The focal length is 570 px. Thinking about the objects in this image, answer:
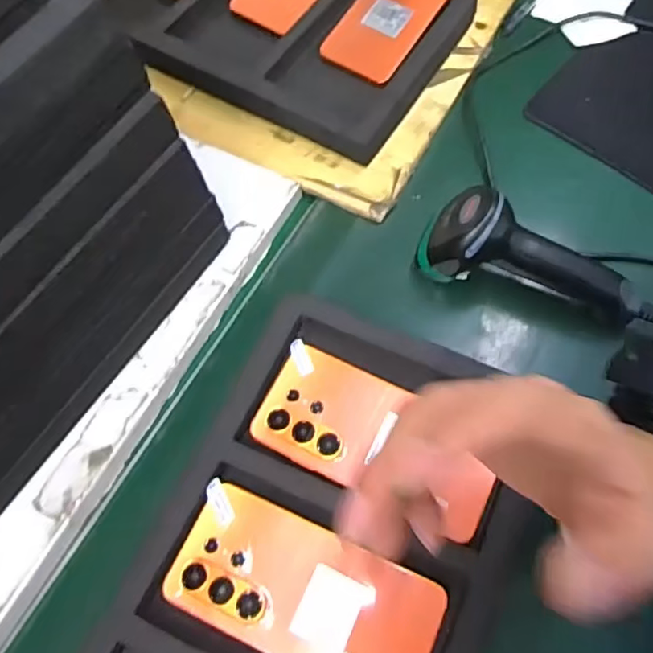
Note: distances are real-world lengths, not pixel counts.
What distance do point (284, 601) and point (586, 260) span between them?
0.313m

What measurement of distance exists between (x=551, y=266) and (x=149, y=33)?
43.3 cm

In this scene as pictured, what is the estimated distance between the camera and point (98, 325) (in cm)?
40.0

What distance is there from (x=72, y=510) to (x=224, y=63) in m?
0.391

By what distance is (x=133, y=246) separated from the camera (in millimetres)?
387

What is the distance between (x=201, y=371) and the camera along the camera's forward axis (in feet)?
1.522

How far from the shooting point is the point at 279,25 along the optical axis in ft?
1.796

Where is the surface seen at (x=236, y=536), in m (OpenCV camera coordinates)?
(-0.058, 0.138, 0.394)

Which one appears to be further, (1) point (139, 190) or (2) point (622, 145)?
(2) point (622, 145)

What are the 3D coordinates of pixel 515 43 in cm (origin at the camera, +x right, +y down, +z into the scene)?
(19.3, -28.8, 54.8)

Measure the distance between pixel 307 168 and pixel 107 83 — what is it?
22.1 centimetres

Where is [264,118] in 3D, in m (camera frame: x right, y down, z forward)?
(-0.056, -0.197, 0.537)

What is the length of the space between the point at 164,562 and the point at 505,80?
0.502 metres

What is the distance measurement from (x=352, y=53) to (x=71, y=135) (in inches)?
12.23

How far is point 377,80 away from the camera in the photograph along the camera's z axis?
1.678ft

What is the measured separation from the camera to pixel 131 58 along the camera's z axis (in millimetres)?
316

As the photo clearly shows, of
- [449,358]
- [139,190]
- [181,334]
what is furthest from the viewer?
[181,334]

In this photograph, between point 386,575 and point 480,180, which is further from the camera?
point 480,180

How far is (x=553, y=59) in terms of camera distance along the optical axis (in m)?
0.538

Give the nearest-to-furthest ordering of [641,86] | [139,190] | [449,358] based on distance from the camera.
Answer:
[139,190] < [449,358] < [641,86]

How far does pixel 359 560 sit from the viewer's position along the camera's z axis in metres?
0.378

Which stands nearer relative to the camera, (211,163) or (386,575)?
(386,575)

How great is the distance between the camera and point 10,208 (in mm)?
301
